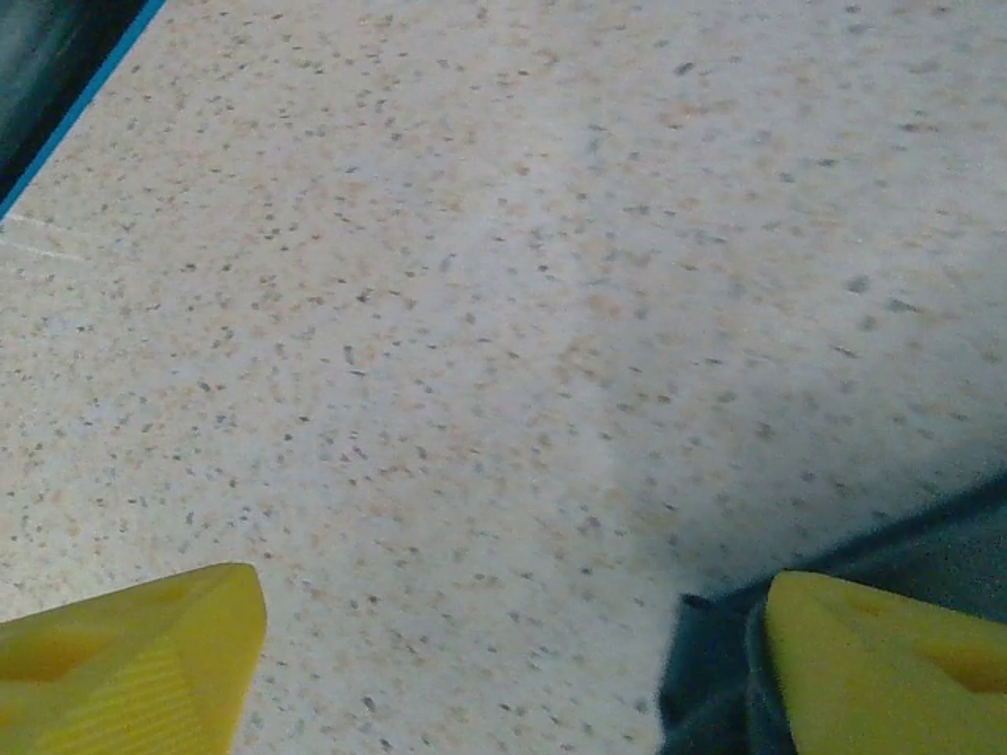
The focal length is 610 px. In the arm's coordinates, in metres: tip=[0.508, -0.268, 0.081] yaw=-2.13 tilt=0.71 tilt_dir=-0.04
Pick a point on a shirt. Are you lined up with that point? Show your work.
Shirt: pixel (711, 681)
Going straight down, the gripper lands at: (614, 546)
Gap right in the picture ≈ 0.024 m
Gap up in the picture ≈ -0.023 m
Picture right, in the arm's axes = (cos(yaw), sin(yaw)) = (cos(-2.13), sin(-2.13)) = (-0.531, -0.848)
Picture up, in the arm's axes = (-sin(yaw), cos(yaw)) = (0.848, -0.531)
Move = gap right × picture right + gap up × picture up = 0.024 × (-0.531, -0.848) + (-0.023) × (0.848, -0.531) = (-0.032, -0.008) m
New position = tip + move = (0.508, -0.268) + (-0.032, -0.008) = (0.476, -0.276) m
Length of the move = √((-0.032)² + (-0.008)²) = 0.033 m
Lined up (within 0.02 m)? 0.033 ≥ 0.02, so no
